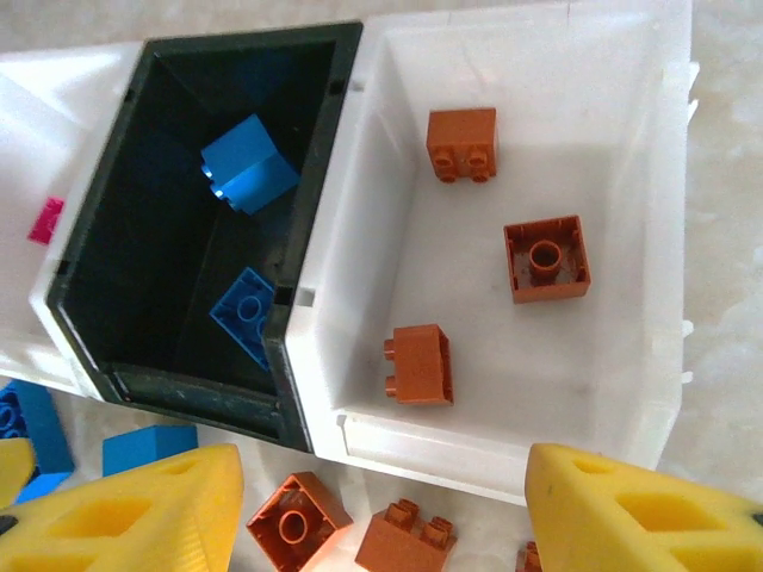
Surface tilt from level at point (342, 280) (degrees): 89
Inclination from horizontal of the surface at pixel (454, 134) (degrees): 4
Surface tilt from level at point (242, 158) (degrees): 3
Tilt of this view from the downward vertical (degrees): 25
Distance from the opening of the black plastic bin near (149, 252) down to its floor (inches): 3
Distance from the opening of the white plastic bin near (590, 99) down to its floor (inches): 3
